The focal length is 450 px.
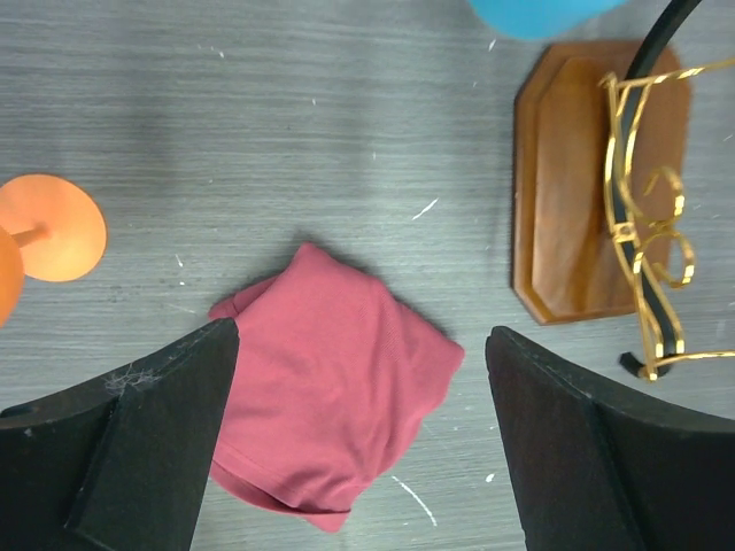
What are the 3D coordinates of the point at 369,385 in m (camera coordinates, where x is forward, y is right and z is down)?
(0.359, 0.001, 0.086)

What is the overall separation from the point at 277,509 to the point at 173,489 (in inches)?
11.07

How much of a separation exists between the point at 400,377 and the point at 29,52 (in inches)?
12.87

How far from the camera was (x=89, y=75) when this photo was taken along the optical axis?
0.285 metres

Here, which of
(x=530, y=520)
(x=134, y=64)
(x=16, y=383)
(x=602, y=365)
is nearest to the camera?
(x=530, y=520)

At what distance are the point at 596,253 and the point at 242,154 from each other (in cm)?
28.1

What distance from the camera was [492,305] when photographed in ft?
1.232

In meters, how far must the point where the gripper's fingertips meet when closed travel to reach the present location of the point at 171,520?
0.075

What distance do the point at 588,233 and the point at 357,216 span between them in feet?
0.593

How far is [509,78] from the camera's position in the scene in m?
0.323

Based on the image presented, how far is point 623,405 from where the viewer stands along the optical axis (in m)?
0.080

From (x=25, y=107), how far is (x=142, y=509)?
307 millimetres

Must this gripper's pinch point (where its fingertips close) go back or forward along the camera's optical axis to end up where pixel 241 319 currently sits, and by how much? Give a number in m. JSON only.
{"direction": "forward", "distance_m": 0.167}

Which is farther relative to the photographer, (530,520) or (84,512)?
(530,520)

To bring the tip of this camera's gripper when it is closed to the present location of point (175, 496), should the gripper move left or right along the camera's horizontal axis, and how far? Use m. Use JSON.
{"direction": "left", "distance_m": 0.042}

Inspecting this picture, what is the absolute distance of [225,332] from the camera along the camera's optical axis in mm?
138

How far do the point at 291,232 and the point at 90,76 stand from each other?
0.162 m

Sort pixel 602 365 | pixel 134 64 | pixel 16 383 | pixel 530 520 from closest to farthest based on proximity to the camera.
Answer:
pixel 530 520
pixel 134 64
pixel 16 383
pixel 602 365

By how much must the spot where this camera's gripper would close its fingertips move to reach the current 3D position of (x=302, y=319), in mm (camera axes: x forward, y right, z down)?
(178, -45, 14)

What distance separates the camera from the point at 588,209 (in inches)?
13.51

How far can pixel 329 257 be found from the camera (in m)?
0.320

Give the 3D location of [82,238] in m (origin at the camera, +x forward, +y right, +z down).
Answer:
(0.312, -0.200, -0.027)

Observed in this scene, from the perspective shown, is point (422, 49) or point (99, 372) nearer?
point (422, 49)

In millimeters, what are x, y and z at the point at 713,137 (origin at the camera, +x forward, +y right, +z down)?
(358, 279, -113)

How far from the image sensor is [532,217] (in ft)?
1.126

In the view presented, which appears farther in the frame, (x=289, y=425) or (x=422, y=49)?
(x=289, y=425)

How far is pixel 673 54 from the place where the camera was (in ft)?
1.060
